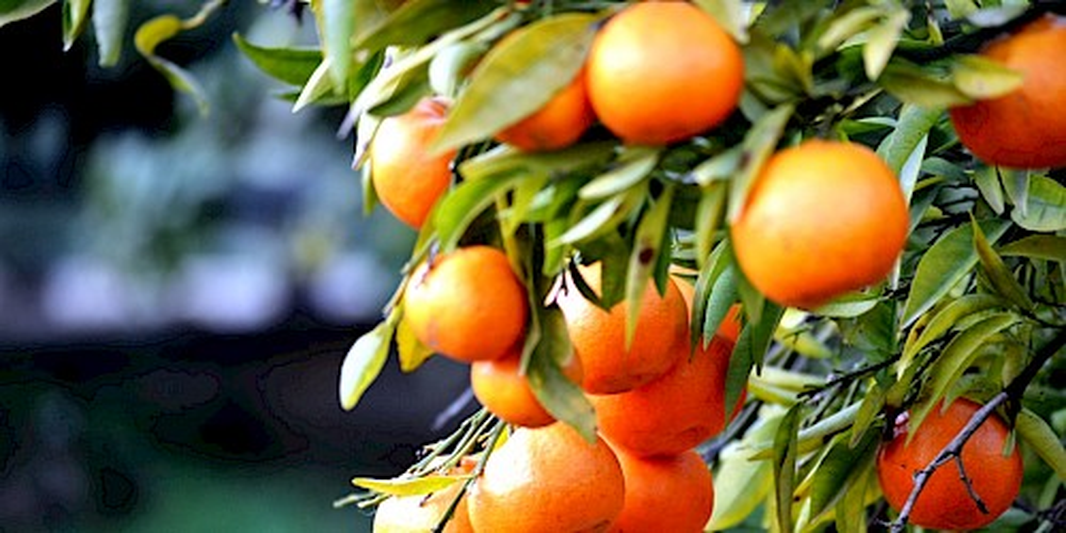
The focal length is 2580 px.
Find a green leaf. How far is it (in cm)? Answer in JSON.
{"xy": [519, 77], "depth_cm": 91.2}
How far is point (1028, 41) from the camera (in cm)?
97.6
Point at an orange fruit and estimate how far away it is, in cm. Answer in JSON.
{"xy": [819, 222], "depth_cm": 89.7}
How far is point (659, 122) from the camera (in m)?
0.90
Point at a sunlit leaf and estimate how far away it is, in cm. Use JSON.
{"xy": [947, 267], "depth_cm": 118.8}
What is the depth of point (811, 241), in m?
0.90
